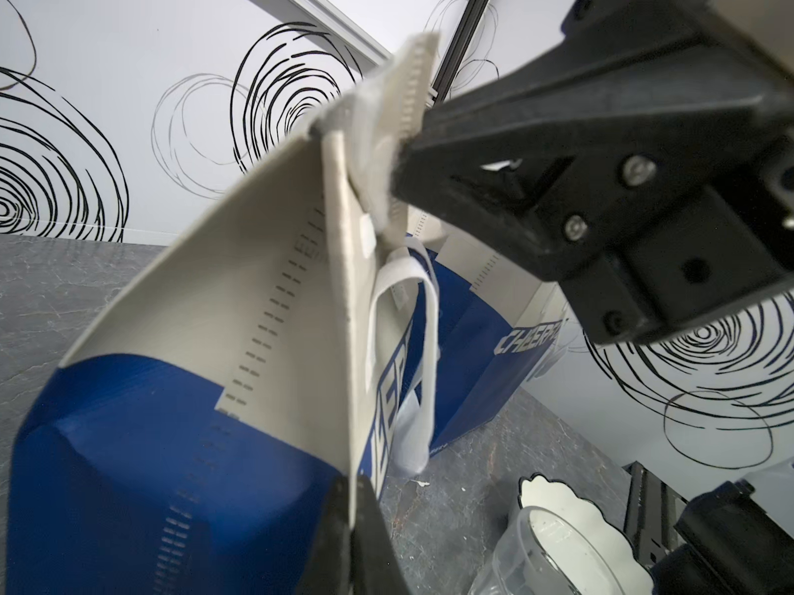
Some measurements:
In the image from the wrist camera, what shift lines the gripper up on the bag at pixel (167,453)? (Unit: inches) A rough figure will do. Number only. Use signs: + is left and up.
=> [+2, +0]
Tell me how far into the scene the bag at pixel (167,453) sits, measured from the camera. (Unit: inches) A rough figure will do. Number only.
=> 4
